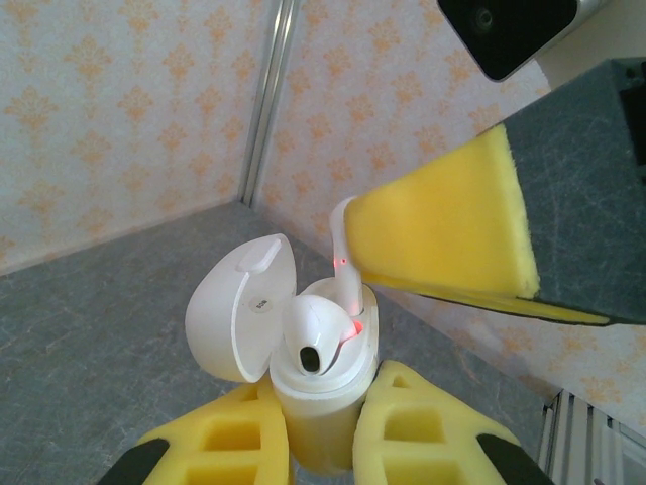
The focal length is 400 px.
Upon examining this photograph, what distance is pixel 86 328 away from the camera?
0.51 metres

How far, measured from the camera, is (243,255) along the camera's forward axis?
10.1 centimetres

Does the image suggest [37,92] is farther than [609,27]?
Yes

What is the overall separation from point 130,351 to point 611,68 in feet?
1.79

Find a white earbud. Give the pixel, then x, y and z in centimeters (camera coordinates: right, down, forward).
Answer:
[315,338], at (0.0, 1.7, 7.3)

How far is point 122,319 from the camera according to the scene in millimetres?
539

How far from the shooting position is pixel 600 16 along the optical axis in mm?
118

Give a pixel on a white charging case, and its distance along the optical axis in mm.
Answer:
(315, 409), 75 mm

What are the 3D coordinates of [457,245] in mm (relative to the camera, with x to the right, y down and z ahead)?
(28, 0, 79)

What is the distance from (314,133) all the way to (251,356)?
2.421 feet

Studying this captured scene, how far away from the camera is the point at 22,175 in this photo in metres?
0.52

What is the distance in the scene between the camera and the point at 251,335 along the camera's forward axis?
92mm

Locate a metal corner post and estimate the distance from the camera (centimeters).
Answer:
(271, 96), 78.9 centimeters

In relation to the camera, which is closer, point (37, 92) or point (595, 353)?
point (37, 92)

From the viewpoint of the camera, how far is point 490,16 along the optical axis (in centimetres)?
13.3

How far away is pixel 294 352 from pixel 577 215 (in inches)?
2.42

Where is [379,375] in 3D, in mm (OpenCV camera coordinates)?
(13, 29, 86)

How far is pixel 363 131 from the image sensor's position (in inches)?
28.62

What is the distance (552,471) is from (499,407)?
0.321 feet
